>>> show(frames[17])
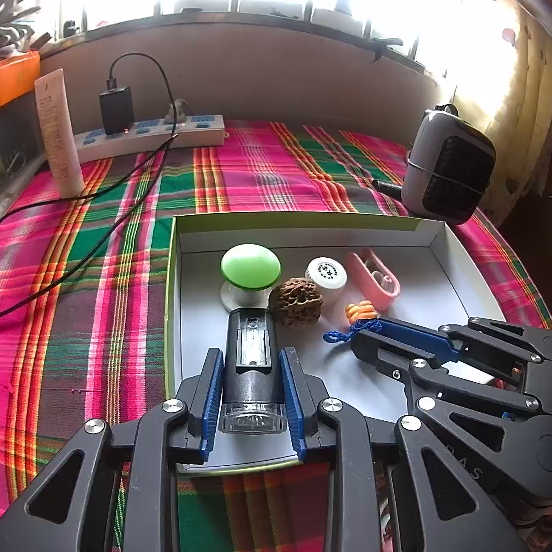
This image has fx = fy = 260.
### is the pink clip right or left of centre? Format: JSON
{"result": "right"}

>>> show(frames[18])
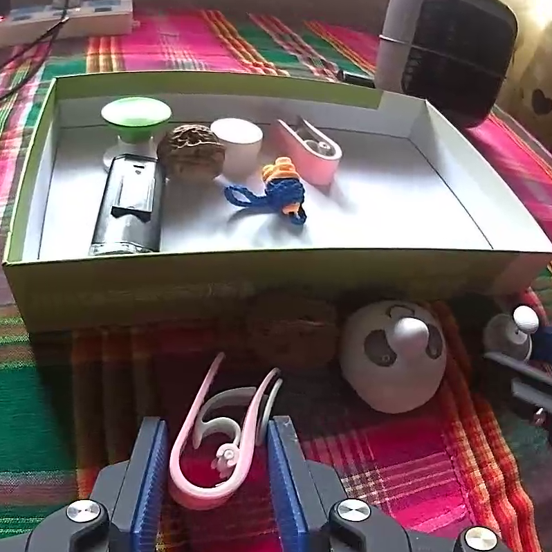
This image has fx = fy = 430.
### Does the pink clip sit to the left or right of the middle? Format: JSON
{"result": "left"}

